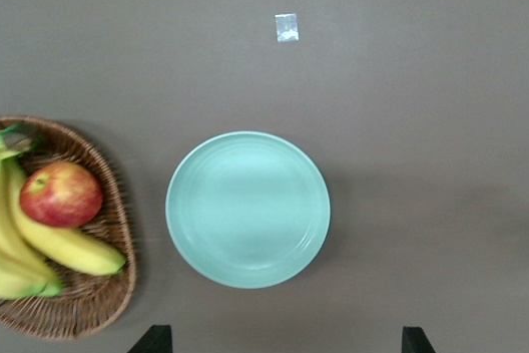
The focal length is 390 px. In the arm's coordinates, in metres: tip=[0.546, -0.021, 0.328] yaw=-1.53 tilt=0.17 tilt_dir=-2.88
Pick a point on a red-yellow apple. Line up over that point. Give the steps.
Red-yellow apple: pixel (61, 196)
Going straight down, the gripper lands at: (294, 172)
Gap right in the picture ≈ -0.245 m
Gap up in the picture ≈ -0.003 m
Picture right, in the arm's axes = (cos(yaw), sin(yaw)) = (cos(-1.53), sin(-1.53)) = (0.041, -0.999)
Picture up, in the arm's axes = (-sin(yaw), cos(yaw)) = (0.999, 0.041)
Move = gap right · picture right + gap up · picture up = -0.245 · (0.041, -0.999) + (-0.003) · (0.999, 0.041) = (-0.013, 0.245) m
New position = tip + move = (0.546, -0.021) + (-0.013, 0.245) = (0.533, 0.224) m
Length of the move = √((-0.013)² + 0.245²) = 0.245 m
Lined up before the move (within 0.02 m)? 0.245 ≥ 0.02, so no
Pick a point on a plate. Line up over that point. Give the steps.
Plate: pixel (247, 203)
Going straight down, the gripper lands at: (294, 172)
Gap right in the picture ≈ -0.060 m
Gap up in the picture ≈ -0.038 m
Picture right, in the arm's axes = (cos(yaw), sin(yaw)) = (cos(-1.53), sin(-1.53)) = (0.041, -0.999)
Picture up, in the arm's axes = (-sin(yaw), cos(yaw)) = (0.999, 0.041)
Move = gap right · picture right + gap up · picture up = -0.060 · (0.041, -0.999) + (-0.038) · (0.999, 0.041) = (-0.040, 0.058) m
New position = tip + move = (0.546, -0.021) + (-0.040, 0.058) = (0.506, 0.037) m
Length of the move = √((-0.040)² + 0.058²) = 0.070 m
Lined up before the move (within 0.02 m)? 0.070 ≥ 0.02, so no
